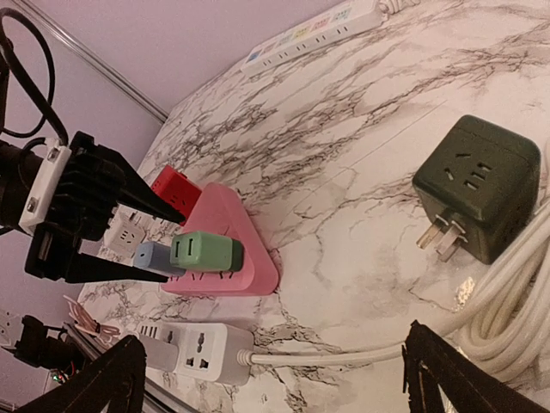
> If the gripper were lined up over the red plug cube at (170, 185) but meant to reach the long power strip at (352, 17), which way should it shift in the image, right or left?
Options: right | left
right
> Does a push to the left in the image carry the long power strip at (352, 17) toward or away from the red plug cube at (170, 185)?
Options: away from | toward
toward
